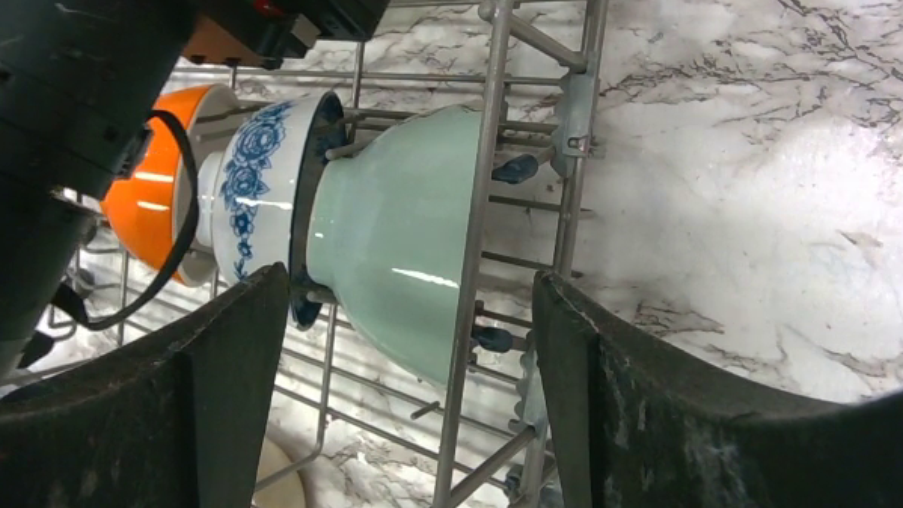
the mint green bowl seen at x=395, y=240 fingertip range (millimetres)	59
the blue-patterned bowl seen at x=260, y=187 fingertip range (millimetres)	118
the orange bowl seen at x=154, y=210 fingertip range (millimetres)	195
